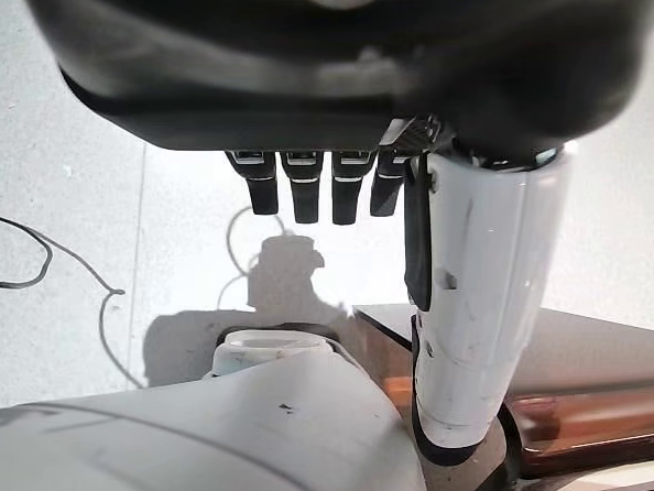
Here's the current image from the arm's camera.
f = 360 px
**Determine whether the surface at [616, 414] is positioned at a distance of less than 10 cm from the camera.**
No

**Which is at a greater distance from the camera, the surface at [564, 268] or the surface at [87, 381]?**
surface at [564, 268]

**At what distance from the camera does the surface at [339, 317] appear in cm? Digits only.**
55.3

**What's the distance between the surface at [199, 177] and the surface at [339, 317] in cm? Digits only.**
31.1

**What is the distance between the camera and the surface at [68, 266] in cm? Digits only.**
51.5

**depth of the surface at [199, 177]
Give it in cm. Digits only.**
56.2

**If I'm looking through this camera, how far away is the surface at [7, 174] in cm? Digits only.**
52.6

